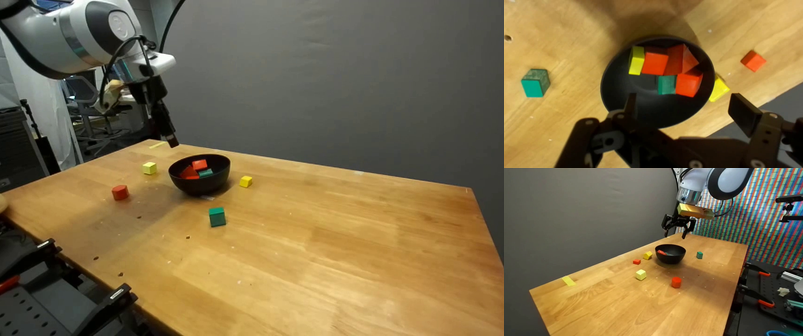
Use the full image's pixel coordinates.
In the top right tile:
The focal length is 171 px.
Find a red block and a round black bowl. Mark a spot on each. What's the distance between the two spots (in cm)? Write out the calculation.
Red block: at (688, 84), depth ≈ 27.1 cm
Round black bowl: at (616, 93), depth ≈ 29.4 cm
Difference in the image plane ≈ 12.1 cm
Depth difference = 29.4 - 27.1 = 2.3 cm
Distance = sqrt(difference in the image plane^2 + depth difference^2) = sqrt(12.1^2 + 2.3^2) = 12.3 cm
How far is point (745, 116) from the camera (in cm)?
13.6
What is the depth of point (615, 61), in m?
0.252
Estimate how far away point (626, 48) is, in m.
0.230
